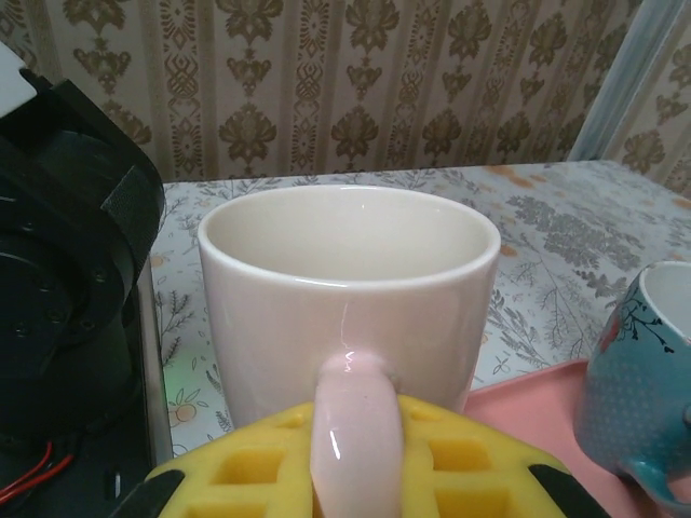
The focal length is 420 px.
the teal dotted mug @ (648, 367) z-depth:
18.5 centimeters.
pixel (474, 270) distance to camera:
8.9 centimeters.
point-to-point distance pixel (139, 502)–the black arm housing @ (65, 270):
10.3 centimeters.
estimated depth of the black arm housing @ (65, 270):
13.2 centimeters.
